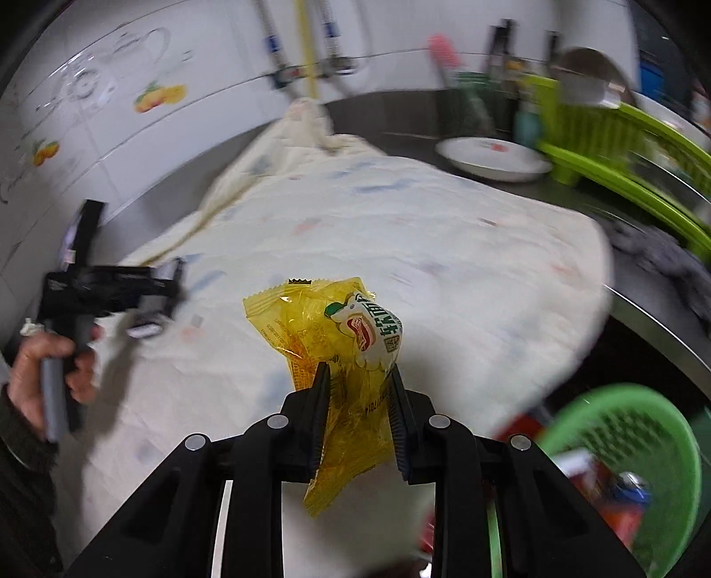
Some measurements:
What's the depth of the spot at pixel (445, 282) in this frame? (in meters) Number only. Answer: 0.219
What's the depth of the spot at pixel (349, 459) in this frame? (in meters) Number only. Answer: 0.112
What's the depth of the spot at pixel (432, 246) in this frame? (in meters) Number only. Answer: 0.253
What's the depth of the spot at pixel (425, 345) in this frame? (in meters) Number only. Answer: 0.186
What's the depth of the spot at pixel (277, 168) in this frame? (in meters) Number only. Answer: 0.474
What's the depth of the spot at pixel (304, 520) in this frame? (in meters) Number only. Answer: 0.123
